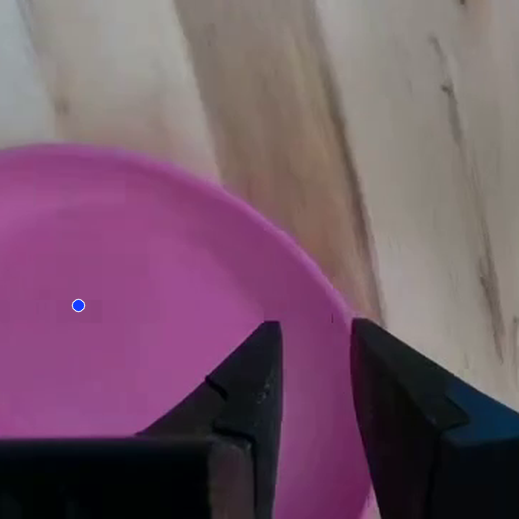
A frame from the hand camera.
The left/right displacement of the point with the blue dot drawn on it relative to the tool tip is 82 millimeters to the left.
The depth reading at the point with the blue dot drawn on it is 171 millimeters.
